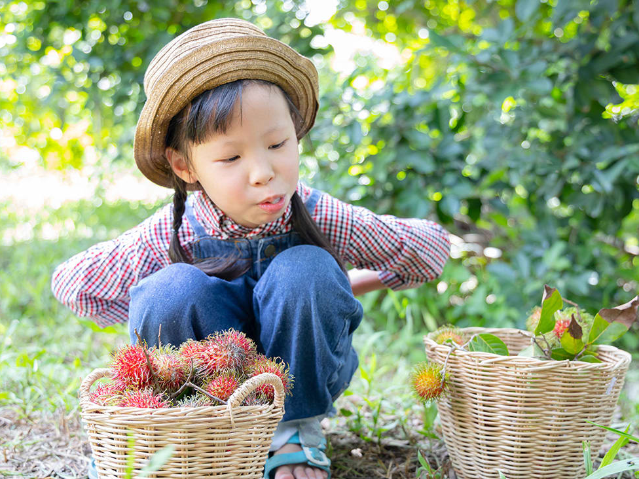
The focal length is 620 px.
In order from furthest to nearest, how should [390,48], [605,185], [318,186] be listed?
1. [390,48]
2. [318,186]
3. [605,185]

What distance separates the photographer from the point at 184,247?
1.38 meters

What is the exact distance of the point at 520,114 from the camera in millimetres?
2150

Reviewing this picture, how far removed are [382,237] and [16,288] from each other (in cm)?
190

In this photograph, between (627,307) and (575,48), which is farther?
(575,48)

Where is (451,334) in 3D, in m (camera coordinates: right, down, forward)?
(0.27, 0.19, 1.25)

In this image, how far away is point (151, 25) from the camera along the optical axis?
233 cm

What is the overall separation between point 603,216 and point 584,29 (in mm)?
647

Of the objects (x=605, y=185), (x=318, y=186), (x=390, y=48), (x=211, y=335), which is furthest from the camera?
(x=390, y=48)

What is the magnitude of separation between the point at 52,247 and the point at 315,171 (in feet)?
5.24

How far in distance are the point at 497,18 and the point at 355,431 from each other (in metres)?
2.14

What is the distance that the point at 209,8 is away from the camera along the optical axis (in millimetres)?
2398

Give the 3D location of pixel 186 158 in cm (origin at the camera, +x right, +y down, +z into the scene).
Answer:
(-27, -16, 125)

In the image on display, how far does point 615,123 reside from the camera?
2.03 meters

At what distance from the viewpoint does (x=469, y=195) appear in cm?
221

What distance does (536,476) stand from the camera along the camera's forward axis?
3.66 ft

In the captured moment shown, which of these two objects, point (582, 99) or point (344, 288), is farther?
point (582, 99)

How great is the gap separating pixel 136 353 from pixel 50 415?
0.76 meters

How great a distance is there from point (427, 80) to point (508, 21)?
1.45 meters

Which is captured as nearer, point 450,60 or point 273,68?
point 273,68

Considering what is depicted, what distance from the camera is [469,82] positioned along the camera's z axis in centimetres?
206

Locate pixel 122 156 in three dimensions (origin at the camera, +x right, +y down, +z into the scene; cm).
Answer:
(-93, -40, 294)

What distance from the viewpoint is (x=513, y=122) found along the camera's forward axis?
218cm
